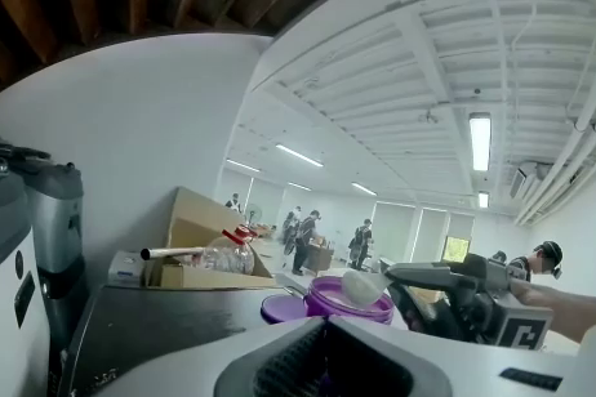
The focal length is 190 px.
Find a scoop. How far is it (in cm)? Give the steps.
Pixel: (364, 289)
Endpoints: (342, 286), (383, 291)
Size in the image = √((383 − 342)² + (291 − 286)²) = 41 px
True size ≈ 4.4 cm
Depth = focal length × true size / size in the image = 190 × 4.4 / 41 = 20.4 cm
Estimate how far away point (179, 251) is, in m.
0.666
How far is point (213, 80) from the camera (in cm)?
110.0
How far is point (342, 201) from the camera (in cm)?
492.7
